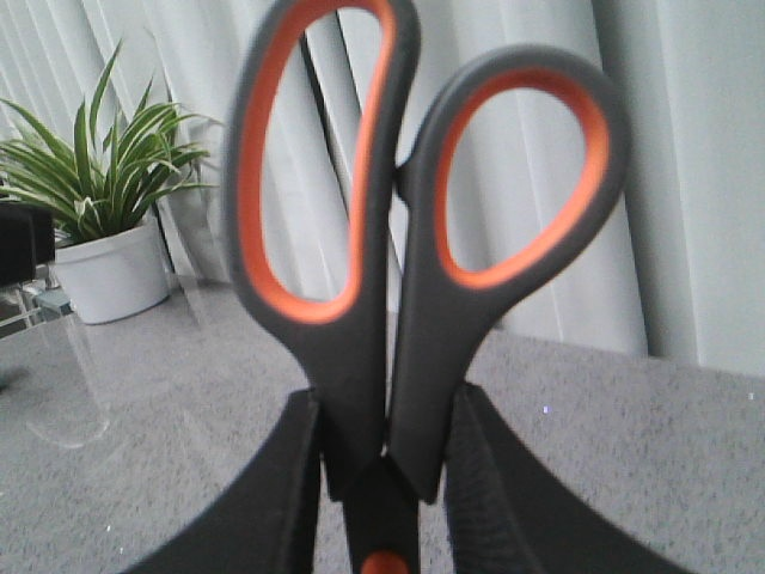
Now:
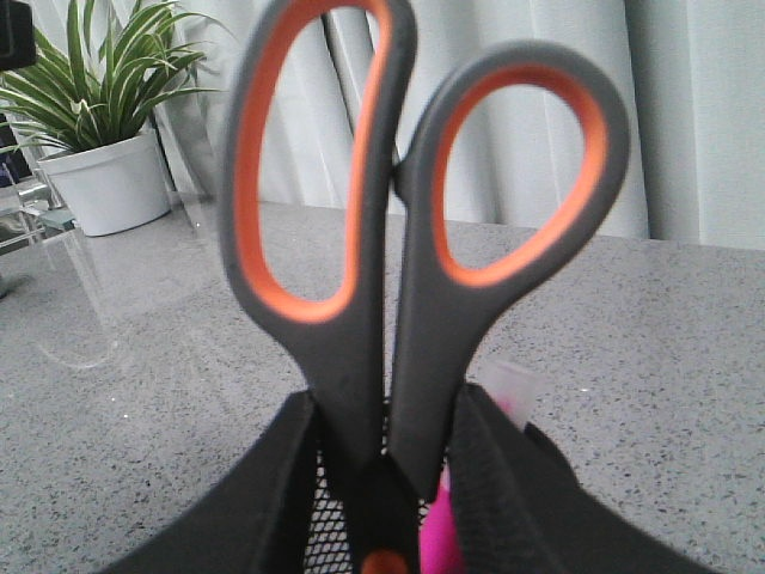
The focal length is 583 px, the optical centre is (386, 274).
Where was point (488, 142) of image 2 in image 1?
[485, 249]
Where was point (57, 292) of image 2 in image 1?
[53, 392]
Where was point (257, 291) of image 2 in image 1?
moved
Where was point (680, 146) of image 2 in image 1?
[674, 268]
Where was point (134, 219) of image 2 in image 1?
[132, 306]
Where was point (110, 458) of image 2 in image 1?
out of view
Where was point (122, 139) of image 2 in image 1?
[123, 230]
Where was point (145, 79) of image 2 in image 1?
[148, 171]
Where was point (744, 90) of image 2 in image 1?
[734, 225]
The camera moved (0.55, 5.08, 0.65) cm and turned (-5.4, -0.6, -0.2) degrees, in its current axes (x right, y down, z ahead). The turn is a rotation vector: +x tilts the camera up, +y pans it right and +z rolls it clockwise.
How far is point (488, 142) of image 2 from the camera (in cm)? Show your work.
Match in image 1: (485, 249)
Lens distortion: small
Without the rotation = (485, 249) rotated by (5.4, 0.6, 0.2) degrees = (492, 194)
Parallax in y = 194 - 142 = 52 px
Pixels from centre = 194 - 274 = -80 px
Depth = (focal length · move down - pixels from centre · move ahead) / parallax = (583 · 5.08 - (-80) · 0.65) / 52 = (2961.64 - (-52)) / 52 = 3013.64 / 52 = 58.0 cm
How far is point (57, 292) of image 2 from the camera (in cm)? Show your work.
Match in image 1: (53, 392)
Lens distortion: small
Without the rotation = (53, 392) rotated by (5.4, 0.6, 0.2) degrees = (65, 334)
Parallax in y = 334 - 292 = 42 px
Pixels from centre = 334 - 274 = 60 px
Depth = (focal length · move down - pixels from centre · move ahead) / parallax = (583 · 5.08 - 60 · 0.65) / 42 = (2961.64 - 39) / 42 = 2922.64 / 42 = 69.6 cm
